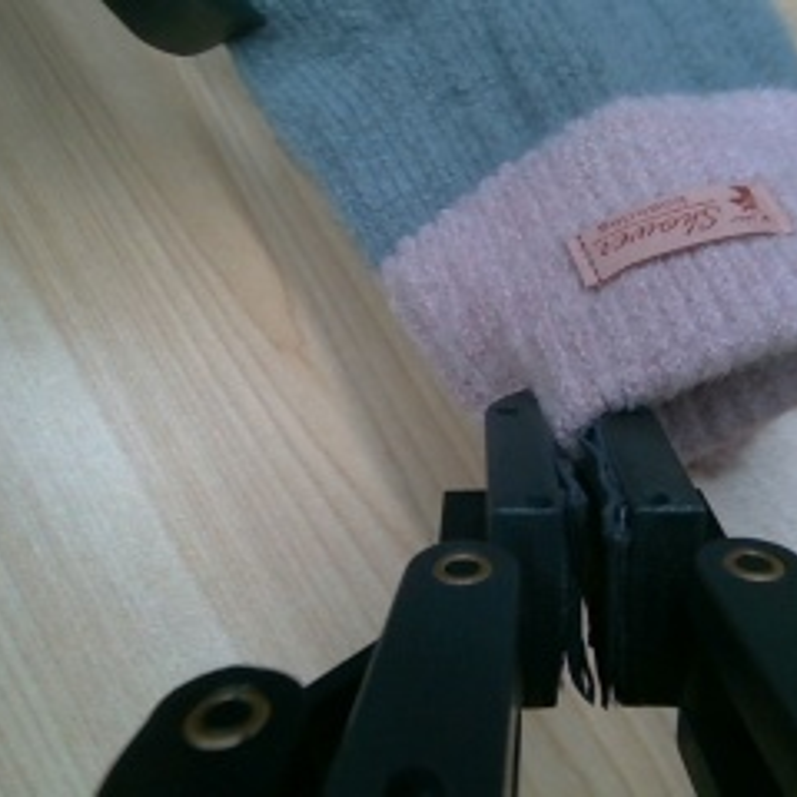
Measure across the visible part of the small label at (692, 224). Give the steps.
Actual span ≈ 3.3 cm
Edge pixels: (574, 258), (775, 201)
Span in the image = √((775 − 574)² + (258 − 201)²) = 209 px
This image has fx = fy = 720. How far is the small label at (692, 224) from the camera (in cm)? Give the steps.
Distance = focal length × actual span ÷ span in the image = 720 × 3.3 ÷ 209 = 11.4 cm
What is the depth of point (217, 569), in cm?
13.2
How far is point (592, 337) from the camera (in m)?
0.094
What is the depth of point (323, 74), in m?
0.135
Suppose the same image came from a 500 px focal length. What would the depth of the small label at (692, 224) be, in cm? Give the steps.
Distance = focal length × actual span ÷ span in the image = 500 × 3.3 ÷ 209 = 7.9 cm
